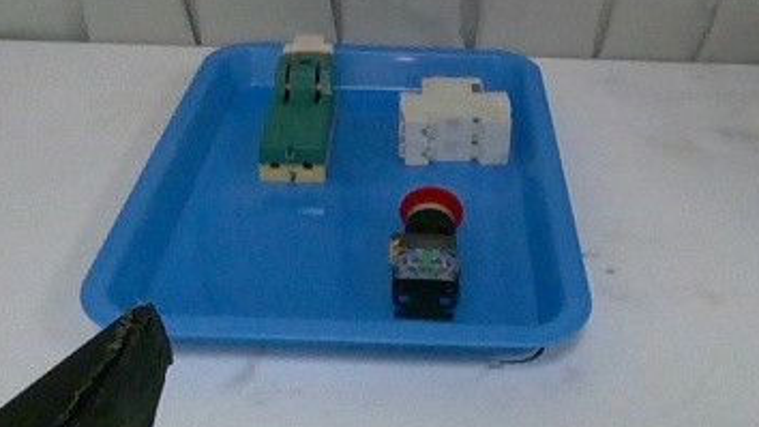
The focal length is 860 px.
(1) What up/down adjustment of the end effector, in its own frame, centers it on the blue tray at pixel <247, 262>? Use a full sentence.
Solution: For the arm to point straight at the blue tray at pixel <247, 262>, its up/down shift in the end effector's frame is 249 millimetres down.
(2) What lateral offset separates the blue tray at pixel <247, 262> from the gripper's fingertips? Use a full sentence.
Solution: Taken left-right from the claw, the blue tray at pixel <247, 262> is located 112 millimetres left.
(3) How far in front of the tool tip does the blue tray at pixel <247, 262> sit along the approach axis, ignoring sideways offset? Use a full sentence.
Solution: Projected onto the approach axis, the distance from the fingertips to the blue tray at pixel <247, 262> comes to 326 millimetres.
